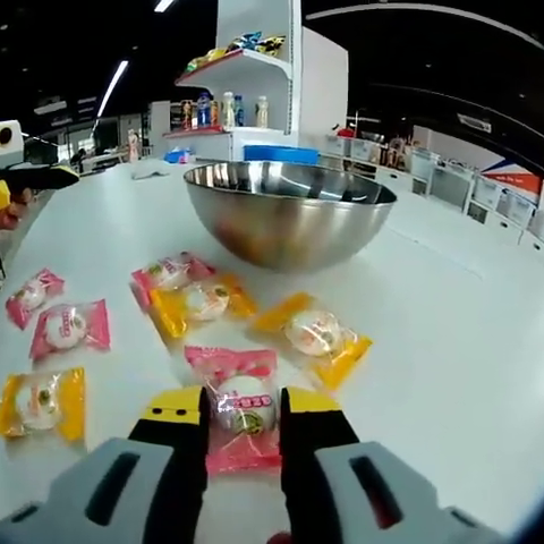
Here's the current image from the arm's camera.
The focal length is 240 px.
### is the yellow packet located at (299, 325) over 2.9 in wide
no

